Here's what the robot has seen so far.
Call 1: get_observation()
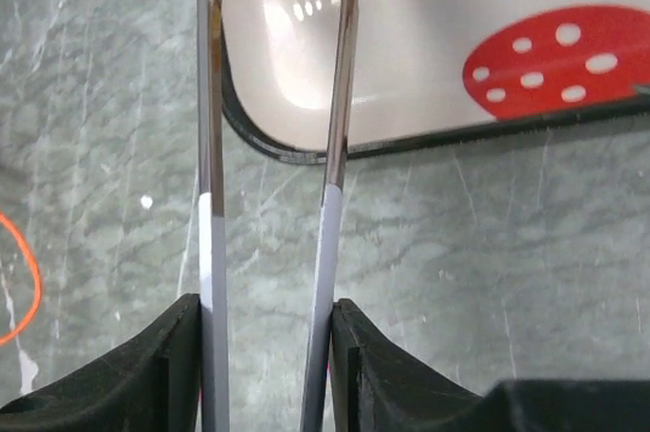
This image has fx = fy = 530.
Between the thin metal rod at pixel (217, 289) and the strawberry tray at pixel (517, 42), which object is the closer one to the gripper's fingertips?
thin metal rod
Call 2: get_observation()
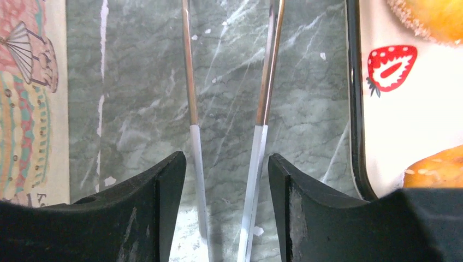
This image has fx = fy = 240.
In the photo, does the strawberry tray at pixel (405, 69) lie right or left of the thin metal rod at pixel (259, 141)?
right
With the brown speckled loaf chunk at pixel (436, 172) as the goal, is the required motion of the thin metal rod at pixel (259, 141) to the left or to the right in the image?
right
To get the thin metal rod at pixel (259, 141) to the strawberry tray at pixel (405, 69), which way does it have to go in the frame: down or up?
up
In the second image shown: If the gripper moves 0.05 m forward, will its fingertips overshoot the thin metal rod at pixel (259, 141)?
Yep.
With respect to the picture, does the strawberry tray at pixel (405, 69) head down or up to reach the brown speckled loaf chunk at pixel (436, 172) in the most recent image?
down
